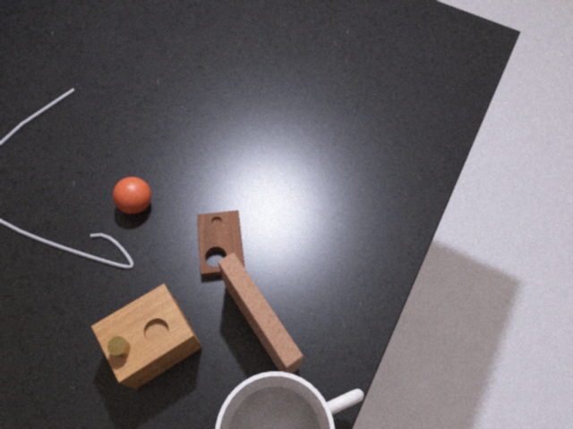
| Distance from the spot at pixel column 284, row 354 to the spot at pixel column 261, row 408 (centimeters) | 8.4 |
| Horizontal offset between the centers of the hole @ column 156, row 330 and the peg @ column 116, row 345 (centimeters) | 3.2 |
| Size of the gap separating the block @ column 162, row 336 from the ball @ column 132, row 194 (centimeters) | 10.3 |
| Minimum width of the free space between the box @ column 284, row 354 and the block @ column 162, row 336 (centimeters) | 5.1 |
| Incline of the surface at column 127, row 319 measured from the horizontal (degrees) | 0 |
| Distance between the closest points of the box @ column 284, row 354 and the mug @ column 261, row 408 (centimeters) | 0.5 |
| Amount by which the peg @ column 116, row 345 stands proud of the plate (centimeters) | 1.3 |
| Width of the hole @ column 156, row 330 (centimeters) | 2.2 |
